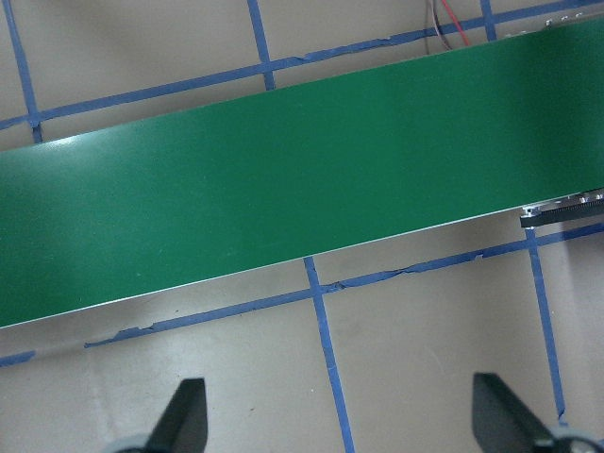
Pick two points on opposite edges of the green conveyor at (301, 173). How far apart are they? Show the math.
Real span ≈ 14.6 cm
Opposite edges: (282, 90), (319, 251)
Apparent span = sqrt((319 - 282)^2 + (251 - 90)^2) = 165 px
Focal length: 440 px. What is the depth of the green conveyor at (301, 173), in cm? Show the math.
Distance = focal length * real span / apparent span = 440 * 14.6 / 165 = 38.9 cm
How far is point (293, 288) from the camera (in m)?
0.47
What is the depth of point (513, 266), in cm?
47.6
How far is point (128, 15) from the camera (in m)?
0.45
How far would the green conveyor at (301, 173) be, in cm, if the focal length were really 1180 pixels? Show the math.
Distance = focal length * real span / apparent span = 1180 * 14.6 / 165 = 104.4 cm
